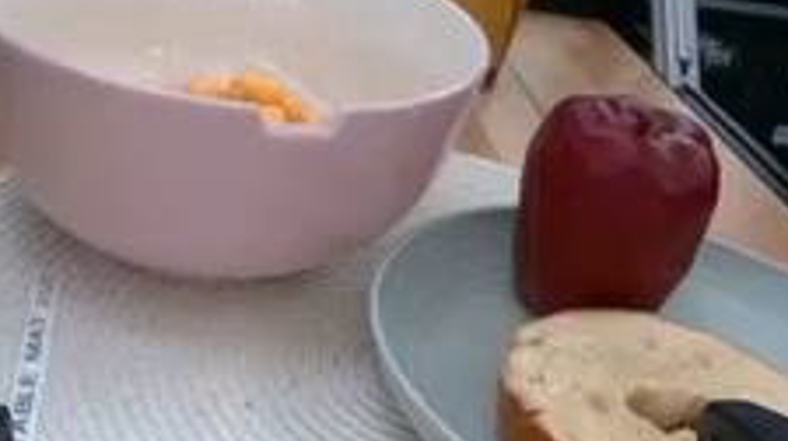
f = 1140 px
Euclidean the apple at pixel (x=621, y=162)–the bowl at pixel (x=211, y=194):
5.3 inches
width across the apple:
2.5 inches
